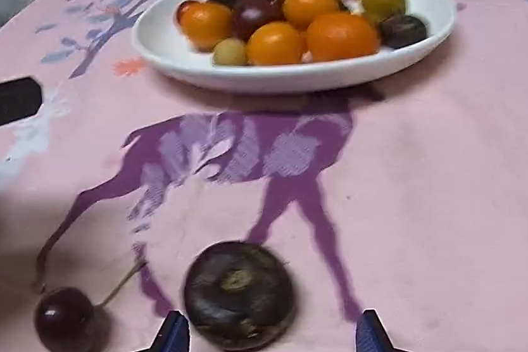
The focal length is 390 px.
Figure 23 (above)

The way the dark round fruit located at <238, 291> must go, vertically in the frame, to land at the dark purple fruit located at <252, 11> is up.
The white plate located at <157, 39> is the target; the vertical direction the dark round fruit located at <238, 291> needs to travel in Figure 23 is up.
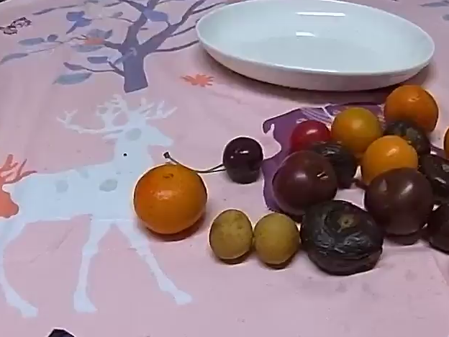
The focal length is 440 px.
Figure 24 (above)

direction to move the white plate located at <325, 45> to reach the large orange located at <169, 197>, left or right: left
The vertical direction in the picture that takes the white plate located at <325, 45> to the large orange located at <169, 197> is down.
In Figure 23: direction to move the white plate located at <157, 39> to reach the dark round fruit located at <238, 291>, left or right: right
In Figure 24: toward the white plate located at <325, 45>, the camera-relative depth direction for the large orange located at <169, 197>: farther
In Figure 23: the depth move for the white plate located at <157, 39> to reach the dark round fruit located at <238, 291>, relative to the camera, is closer
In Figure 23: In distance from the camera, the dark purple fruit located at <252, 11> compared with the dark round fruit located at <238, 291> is farther.
